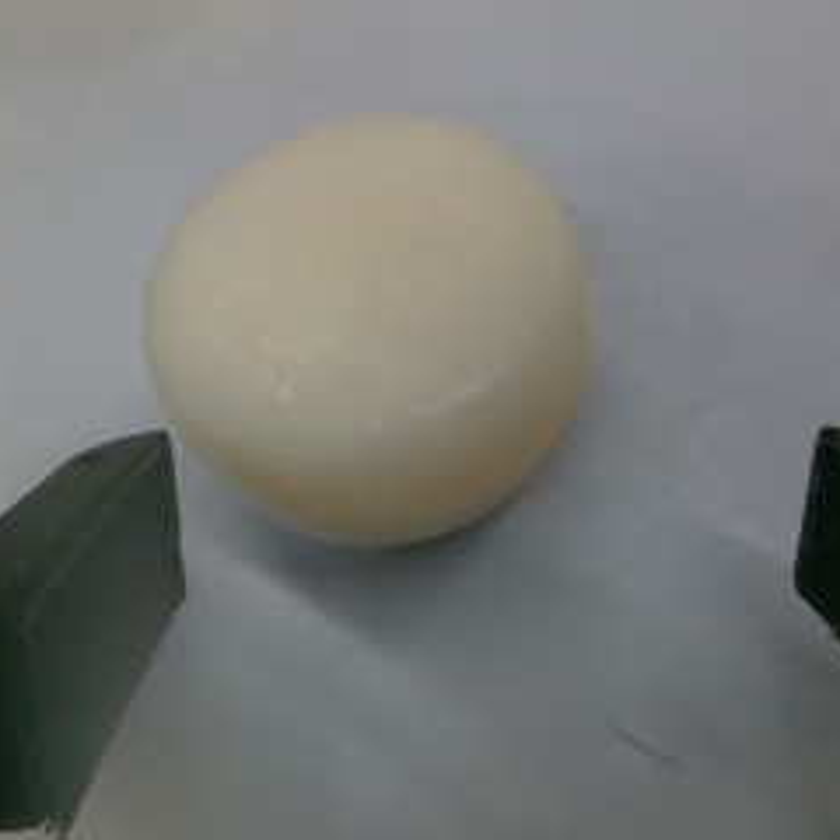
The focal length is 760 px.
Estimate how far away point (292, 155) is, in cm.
12.2
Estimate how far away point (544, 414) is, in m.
0.103
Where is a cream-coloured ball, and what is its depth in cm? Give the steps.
Pixel: (369, 295)
Opposite edges: (225, 476), (530, 171)
Apparent span = √((530 - 225)² + (476 - 171)²) = 431 px
Real span ≈ 6.3 cm
Depth = focal length · real span / apparent span = 760 · 6.3 / 431 = 11.1 cm
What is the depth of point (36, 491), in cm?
8.0
